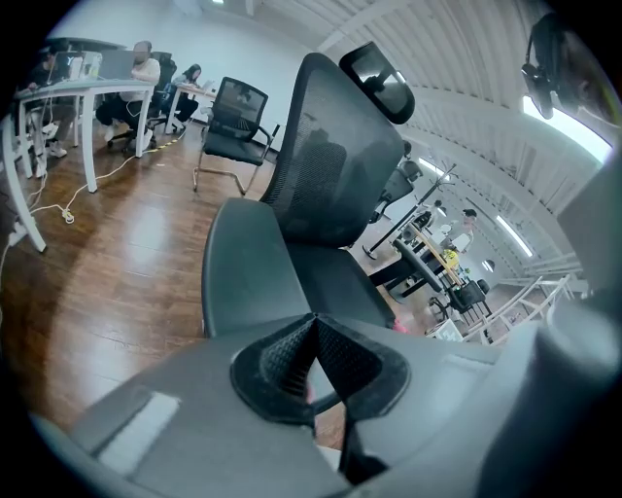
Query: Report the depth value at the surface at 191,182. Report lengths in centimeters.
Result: I'd estimate 106.1 centimeters.
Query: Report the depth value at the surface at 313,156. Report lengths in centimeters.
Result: I'd estimate 35.1 centimeters.
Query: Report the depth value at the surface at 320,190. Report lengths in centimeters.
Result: I'd estimate 41.4 centimeters.
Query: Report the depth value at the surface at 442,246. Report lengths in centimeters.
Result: I'd estimate 135.8 centimeters.
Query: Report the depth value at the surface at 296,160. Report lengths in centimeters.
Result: I'd estimate 33.7 centimeters.
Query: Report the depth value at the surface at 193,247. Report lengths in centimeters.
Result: I'd estimate 75.2 centimeters.
